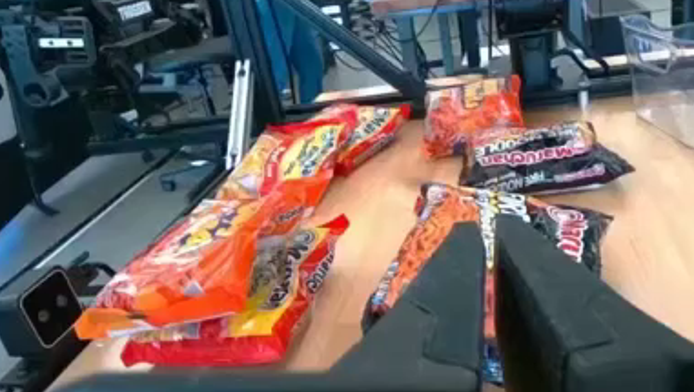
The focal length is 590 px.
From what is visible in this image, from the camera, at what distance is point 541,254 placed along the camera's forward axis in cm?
8.7

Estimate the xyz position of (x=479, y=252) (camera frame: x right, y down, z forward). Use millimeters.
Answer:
(21, 9, 90)

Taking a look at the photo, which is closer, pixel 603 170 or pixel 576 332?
pixel 576 332

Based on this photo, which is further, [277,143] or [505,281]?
[277,143]

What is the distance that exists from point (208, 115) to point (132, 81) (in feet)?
0.37

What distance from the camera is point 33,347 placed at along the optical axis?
0.42 meters

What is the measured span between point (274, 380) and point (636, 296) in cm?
37.3

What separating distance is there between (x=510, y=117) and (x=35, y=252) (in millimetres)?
2326

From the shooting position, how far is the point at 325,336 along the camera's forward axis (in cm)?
39.3

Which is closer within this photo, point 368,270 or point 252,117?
point 368,270

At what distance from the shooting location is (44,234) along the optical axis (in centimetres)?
260.6

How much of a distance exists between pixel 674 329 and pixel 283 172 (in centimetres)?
38.1

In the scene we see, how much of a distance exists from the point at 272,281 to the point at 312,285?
0.03m

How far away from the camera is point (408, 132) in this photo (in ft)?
2.31

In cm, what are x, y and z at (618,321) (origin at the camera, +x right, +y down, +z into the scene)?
(3.1, 1.4, 6.5)

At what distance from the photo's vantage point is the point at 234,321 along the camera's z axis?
377 millimetres

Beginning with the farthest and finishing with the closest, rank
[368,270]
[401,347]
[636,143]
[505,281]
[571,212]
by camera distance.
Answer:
[636,143], [368,270], [571,212], [505,281], [401,347]

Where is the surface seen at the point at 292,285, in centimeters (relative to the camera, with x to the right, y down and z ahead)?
(-3.5, 5.9, 40.6)

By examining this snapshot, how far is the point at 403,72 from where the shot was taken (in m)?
0.73

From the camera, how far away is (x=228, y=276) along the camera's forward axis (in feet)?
1.10

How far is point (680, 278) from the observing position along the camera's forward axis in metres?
0.36

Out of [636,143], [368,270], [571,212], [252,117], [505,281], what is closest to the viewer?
[505,281]

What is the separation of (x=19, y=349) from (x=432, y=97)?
0.48 m
